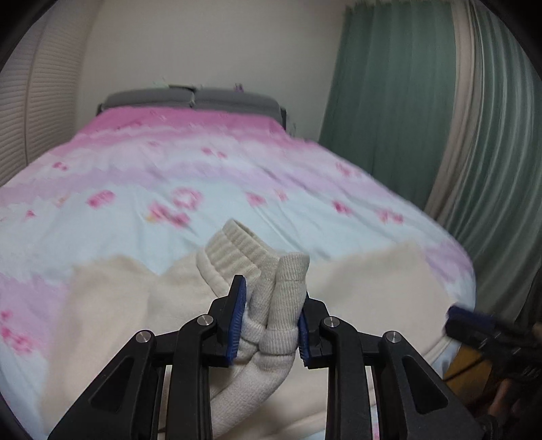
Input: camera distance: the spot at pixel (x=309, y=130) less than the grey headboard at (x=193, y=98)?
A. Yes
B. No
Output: B. No
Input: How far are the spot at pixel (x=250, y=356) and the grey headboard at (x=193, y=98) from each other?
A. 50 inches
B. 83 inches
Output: B. 83 inches
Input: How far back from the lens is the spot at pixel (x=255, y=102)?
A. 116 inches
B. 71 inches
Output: B. 71 inches
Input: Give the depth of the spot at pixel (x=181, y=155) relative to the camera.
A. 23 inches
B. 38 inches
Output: A. 23 inches
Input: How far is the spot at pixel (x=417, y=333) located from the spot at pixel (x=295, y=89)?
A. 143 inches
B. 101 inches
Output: B. 101 inches
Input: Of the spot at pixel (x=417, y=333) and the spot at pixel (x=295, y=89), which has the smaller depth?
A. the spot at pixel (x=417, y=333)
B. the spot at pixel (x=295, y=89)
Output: A. the spot at pixel (x=417, y=333)
